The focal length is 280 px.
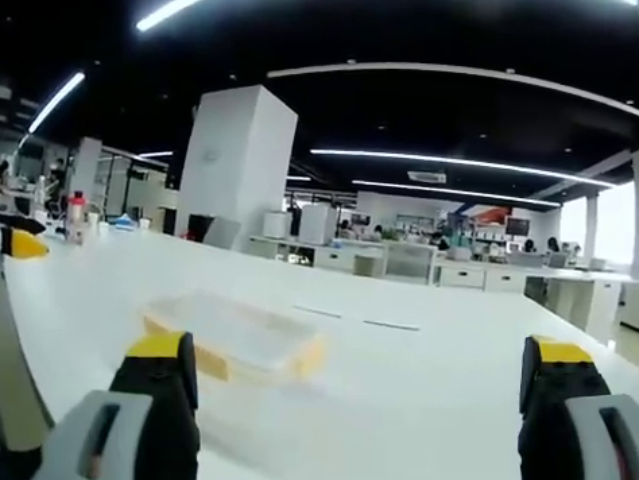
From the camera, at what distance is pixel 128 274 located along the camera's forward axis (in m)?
0.621

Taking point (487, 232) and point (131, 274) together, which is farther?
point (487, 232)

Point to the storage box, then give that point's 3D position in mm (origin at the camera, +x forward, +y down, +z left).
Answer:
(236, 339), at (250, 93, 80)

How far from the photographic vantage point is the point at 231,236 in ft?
6.526

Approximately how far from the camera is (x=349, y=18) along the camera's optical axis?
1974mm

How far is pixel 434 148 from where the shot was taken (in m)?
4.512

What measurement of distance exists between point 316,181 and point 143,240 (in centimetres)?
477.7

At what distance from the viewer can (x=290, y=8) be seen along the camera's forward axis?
6.291 ft

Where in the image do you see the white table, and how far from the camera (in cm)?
[450,387], 30.8 cm

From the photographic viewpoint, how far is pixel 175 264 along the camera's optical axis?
2.843 ft

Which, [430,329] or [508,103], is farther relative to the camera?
[508,103]

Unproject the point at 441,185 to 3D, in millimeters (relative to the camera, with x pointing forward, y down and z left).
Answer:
(5210, -1072, -2412)

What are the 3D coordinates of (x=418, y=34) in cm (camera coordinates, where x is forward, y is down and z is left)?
(200.8, -190.2, -86.1)

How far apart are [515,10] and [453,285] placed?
2.460m

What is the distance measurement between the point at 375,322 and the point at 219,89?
3.984 metres

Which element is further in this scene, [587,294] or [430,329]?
[587,294]

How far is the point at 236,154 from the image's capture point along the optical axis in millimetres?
3124

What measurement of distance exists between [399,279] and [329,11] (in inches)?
96.81

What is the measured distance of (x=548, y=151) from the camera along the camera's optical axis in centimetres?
345.3
